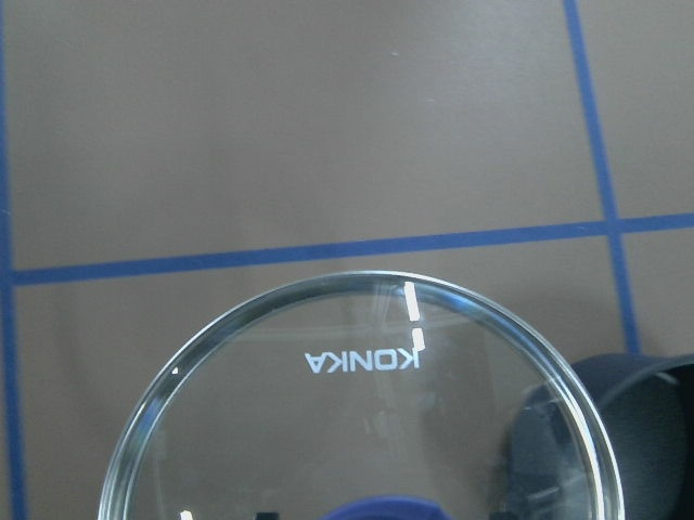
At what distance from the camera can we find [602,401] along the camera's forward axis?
25.0cm

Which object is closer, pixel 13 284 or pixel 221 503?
pixel 221 503

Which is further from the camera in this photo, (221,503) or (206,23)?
(206,23)

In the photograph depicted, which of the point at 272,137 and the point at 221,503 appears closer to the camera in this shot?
the point at 221,503

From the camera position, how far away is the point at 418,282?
0.692 ft

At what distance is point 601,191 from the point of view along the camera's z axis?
0.34 metres

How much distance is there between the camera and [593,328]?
0.34 m

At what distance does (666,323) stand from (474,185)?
0.523 feet

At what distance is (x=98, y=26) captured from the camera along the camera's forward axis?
0.34 m

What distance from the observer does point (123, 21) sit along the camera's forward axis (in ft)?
1.11

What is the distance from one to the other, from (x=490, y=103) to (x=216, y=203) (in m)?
0.20

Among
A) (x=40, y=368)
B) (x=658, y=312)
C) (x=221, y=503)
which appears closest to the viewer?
(x=221, y=503)

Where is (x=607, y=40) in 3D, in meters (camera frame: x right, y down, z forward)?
(0.185, -0.157, 0.356)

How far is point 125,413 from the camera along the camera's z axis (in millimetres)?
316

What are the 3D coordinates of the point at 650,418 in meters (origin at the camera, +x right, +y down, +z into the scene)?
(0.196, 0.101, 0.324)

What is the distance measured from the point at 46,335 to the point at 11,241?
0.215 ft

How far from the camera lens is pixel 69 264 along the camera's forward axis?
32.3 centimetres

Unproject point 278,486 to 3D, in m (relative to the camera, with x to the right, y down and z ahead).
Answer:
(-0.033, 0.108, 0.242)

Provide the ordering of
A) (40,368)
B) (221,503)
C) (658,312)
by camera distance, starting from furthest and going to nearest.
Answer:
1. (658,312)
2. (40,368)
3. (221,503)

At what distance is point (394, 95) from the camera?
13.55 inches

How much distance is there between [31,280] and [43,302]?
17 millimetres

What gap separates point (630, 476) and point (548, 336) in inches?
4.00

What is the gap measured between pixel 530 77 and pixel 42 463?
40.8cm
